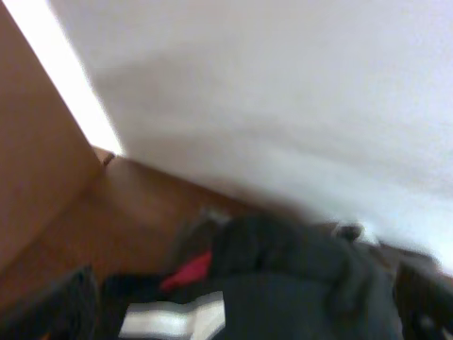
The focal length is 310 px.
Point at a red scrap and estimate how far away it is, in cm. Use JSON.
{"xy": [189, 272], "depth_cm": 24.5}
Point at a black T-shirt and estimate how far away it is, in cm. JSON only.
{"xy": [294, 269], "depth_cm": 22.9}
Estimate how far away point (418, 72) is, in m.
0.19
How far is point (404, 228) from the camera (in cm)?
30.2
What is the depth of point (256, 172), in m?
0.34
